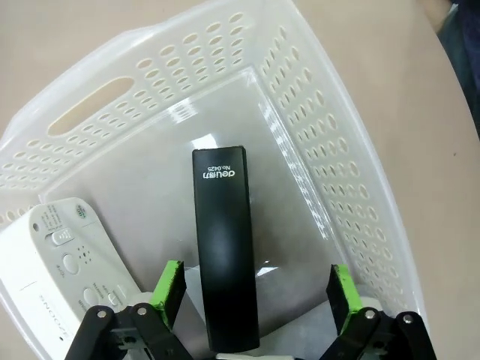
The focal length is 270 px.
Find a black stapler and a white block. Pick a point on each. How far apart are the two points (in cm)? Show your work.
Black stapler: at (223, 256), depth ≈ 14.1 cm
White block: at (64, 262), depth ≈ 12.0 cm
Difference across the image ≈ 8.7 cm
Depth difference = 14.1 - 12.0 = 2.1 cm
Distance = √(difference across the image² + depth difference²) = √(8.7² + 2.1²) = 8.9 cm
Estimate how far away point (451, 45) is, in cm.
18.7
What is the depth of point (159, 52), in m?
0.113
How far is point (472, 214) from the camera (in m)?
0.192
